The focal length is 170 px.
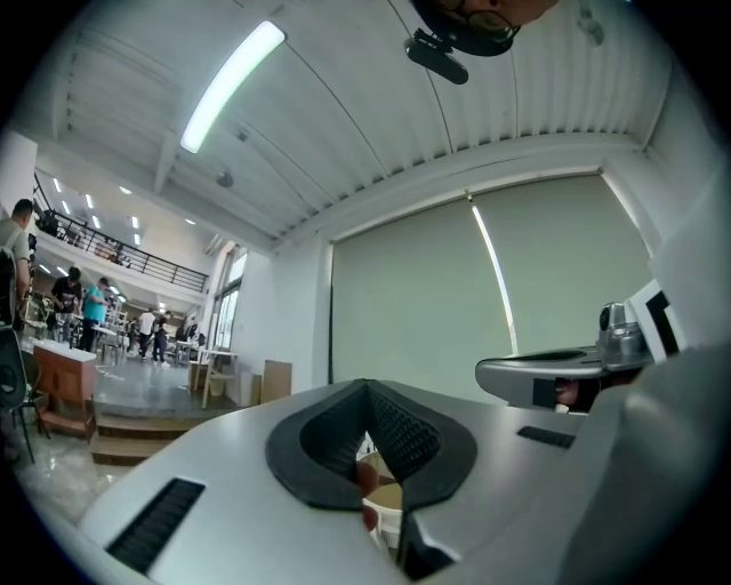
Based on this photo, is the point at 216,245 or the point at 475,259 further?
the point at 216,245

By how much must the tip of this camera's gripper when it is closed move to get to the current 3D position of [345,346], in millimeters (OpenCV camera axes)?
(-210, 513, 1703)

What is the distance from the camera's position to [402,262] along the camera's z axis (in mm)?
1697

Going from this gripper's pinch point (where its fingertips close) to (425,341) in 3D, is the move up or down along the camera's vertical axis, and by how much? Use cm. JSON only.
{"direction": "down", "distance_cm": 34.4}

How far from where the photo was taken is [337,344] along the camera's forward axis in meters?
1.875

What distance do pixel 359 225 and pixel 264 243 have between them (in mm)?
1622

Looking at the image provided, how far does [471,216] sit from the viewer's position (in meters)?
1.415

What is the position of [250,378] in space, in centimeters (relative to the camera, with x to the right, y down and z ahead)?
(-163.9, 122.1, 208.8)

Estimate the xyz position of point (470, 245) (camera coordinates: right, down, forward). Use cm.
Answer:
(94.6, -44.3, 137.4)

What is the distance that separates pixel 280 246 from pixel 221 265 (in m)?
5.211

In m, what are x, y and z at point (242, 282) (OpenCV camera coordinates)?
(-2.611, -0.252, 3.266)

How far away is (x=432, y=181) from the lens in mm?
1504

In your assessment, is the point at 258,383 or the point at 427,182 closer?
the point at 427,182

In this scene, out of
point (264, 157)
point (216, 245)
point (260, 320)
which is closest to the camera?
point (264, 157)

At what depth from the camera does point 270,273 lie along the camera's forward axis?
8.641 ft

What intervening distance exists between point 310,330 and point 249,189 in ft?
6.016

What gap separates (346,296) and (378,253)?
0.612 metres

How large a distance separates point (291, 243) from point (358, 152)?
1.596 meters

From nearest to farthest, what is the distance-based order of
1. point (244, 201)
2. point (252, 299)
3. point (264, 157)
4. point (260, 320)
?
point (264, 157)
point (244, 201)
point (260, 320)
point (252, 299)

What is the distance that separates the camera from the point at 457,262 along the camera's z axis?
4.611 ft

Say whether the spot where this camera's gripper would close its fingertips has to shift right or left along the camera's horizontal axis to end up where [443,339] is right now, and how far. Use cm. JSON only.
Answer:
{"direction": "right", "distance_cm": 64.3}

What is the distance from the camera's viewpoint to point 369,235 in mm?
2013

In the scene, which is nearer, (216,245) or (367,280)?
(367,280)

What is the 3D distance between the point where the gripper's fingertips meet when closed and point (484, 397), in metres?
1.471

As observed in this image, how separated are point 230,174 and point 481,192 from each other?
7.885 feet

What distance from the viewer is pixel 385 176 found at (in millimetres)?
1673

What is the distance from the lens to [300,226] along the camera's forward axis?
91.67 inches
